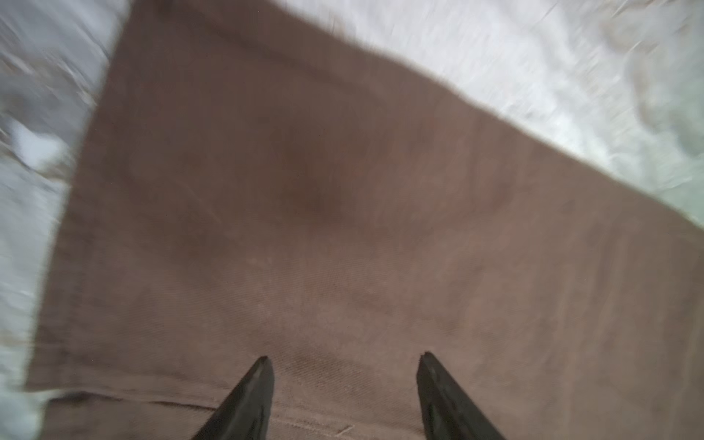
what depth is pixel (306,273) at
14.8 centimeters

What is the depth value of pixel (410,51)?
15.5 centimeters

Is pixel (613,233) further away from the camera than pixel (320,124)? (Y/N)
Y

